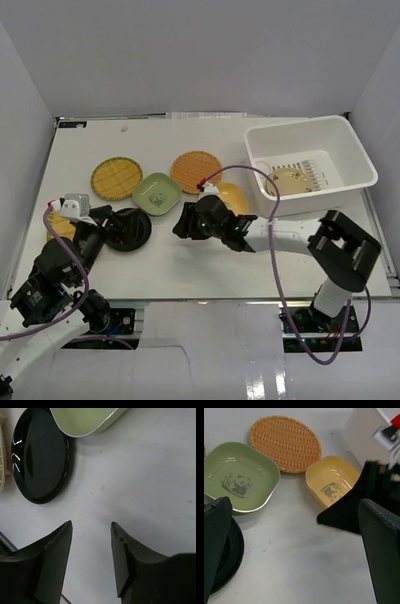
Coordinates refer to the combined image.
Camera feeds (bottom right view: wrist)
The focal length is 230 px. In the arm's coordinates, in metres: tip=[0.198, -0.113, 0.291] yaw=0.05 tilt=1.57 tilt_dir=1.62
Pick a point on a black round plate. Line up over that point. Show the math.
Black round plate: at (230, 546)
Going straight down, the gripper lands at: (231, 596)
Gap right in the picture: about -0.019 m
Gap up in the picture: about 0.069 m
Picture right, in the arm's axes = (cos(yaw), sin(yaw)) = (cos(0.05), sin(0.05)) = (0.999, 0.050)
Picture up, in the arm's axes = (-sin(yaw), cos(yaw)) = (-0.050, 0.999)
Move = gap right * picture right + gap up * picture up = -0.019 * (0.999, 0.050) + 0.069 * (-0.050, 0.999) = (-0.022, 0.068) m
Target = tip + move = (0.198, -0.113) + (-0.022, 0.068) = (0.176, -0.045) m
Distance to move = sqrt((-0.022)^2 + 0.068^2) = 0.071 m
Lined up before the move (within 0.02 m)? 0.071 >= 0.02, so no
